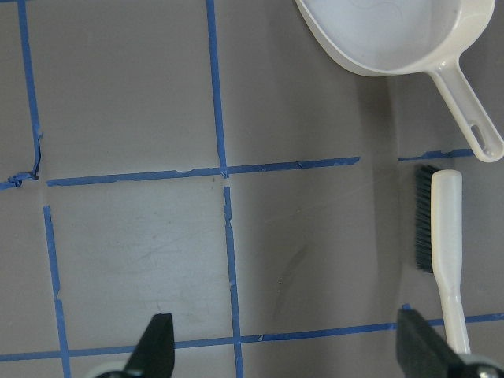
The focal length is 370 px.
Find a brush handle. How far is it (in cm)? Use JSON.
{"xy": [446, 181], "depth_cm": 45.2}
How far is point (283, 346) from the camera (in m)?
0.518
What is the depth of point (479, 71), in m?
0.489
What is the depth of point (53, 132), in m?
0.478
